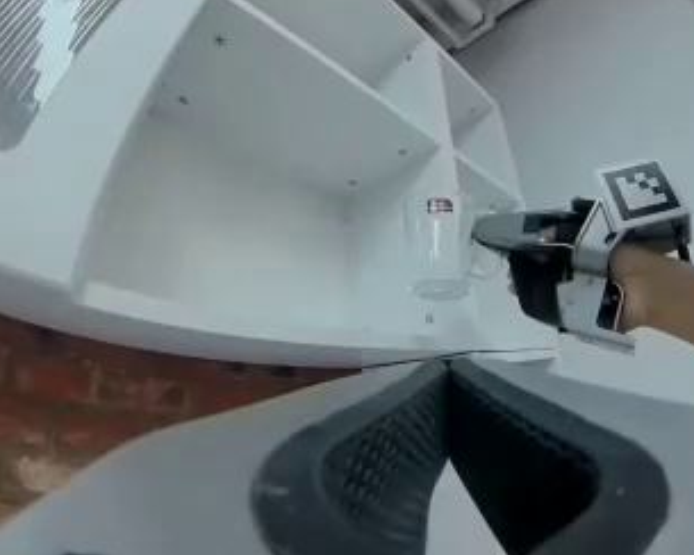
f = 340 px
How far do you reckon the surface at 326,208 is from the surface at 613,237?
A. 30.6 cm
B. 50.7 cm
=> B
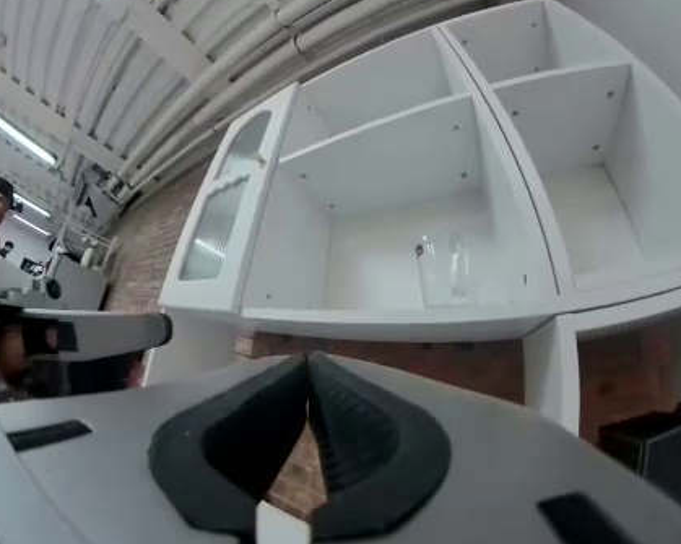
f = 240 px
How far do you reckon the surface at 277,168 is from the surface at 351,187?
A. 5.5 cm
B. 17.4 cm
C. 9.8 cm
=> B
